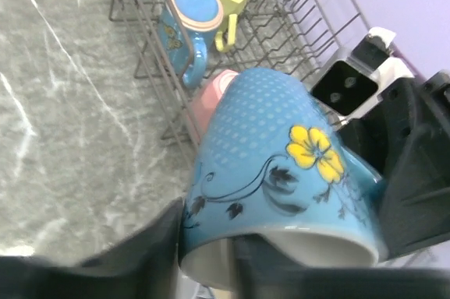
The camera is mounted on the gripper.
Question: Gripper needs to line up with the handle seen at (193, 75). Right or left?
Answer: left

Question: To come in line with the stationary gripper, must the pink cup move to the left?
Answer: no

